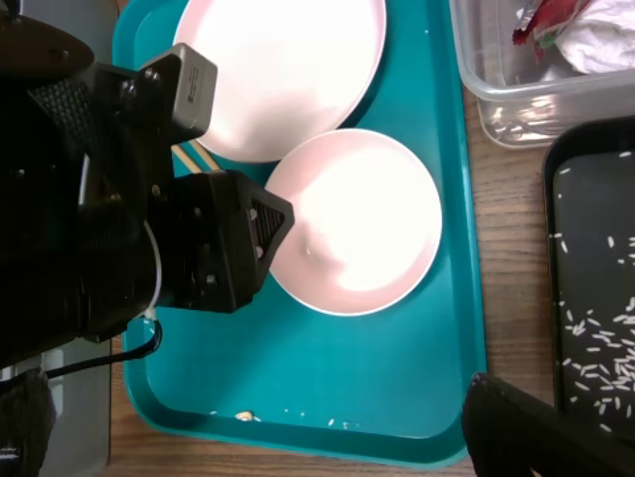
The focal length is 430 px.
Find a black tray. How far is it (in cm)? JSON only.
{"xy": [617, 190], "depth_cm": 24.9}
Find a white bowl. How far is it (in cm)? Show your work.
Location: (355, 257)
Opposite edges: (349, 131), (361, 314)
Span in pixels = sqrt((361 - 349)^2 + (314 - 131)^2) = 183 px
Physical span ≈ 12.4 cm
Distance from the camera = focal length * physical span / span in pixels = 430 * 12.4 / 183 = 29.1 cm
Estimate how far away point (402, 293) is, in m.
0.276
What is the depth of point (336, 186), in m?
0.320
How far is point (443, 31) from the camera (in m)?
0.291
